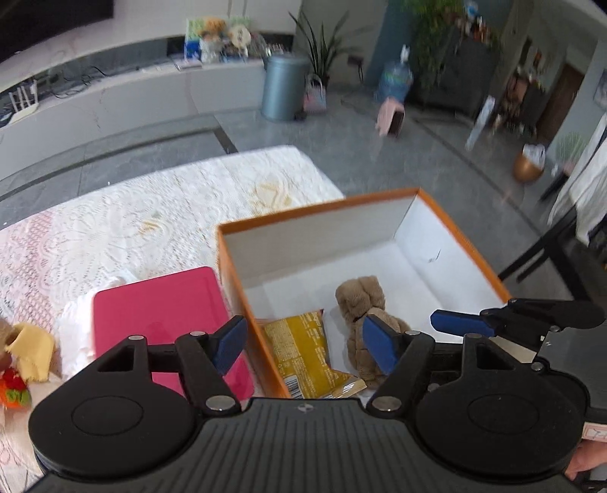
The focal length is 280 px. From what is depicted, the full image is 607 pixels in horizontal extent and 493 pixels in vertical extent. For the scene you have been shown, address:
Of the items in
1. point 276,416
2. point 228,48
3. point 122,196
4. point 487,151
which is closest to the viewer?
point 276,416

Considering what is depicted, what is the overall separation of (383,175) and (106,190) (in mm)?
1271

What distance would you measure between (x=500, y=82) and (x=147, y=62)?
157.06 inches

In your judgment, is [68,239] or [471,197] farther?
[471,197]

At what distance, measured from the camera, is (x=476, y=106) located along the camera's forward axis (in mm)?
2589

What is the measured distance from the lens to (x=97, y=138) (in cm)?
118.2

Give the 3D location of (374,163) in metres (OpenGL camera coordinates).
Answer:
(0.376, 0.494, -1.444)

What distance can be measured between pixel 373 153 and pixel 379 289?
1.390 m

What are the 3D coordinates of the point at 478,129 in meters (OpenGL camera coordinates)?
(1.977, 1.421, -2.544)

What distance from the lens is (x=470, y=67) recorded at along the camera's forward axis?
2.044 m

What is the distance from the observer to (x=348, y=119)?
177.3 centimetres

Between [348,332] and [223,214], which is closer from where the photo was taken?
[348,332]

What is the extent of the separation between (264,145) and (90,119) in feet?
3.318

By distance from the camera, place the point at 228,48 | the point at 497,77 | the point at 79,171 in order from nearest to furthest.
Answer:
the point at 79,171
the point at 228,48
the point at 497,77

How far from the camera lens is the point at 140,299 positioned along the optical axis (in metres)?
0.201

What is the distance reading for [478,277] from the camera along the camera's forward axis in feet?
1.087

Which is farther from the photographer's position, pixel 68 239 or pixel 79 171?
pixel 79 171

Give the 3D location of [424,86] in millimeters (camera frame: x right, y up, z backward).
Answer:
(1104, 1559, -2111)

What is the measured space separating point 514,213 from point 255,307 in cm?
192.2

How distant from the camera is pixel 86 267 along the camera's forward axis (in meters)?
0.326

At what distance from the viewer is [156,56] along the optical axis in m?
1.234

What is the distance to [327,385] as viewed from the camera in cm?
26.1

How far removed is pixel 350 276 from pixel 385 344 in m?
0.303
